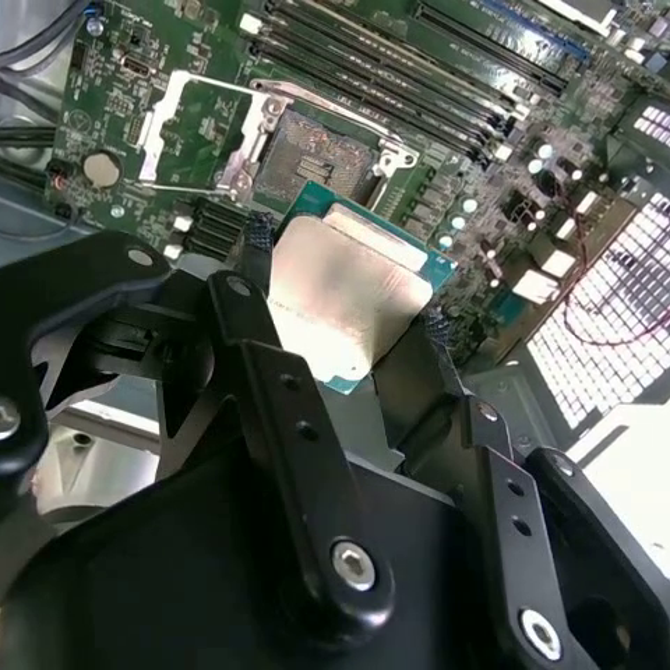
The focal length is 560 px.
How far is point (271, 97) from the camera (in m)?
0.293
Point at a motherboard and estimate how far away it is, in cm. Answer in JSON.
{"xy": [458, 117], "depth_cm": 30.2}
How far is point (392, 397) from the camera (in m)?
0.144
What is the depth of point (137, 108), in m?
0.305
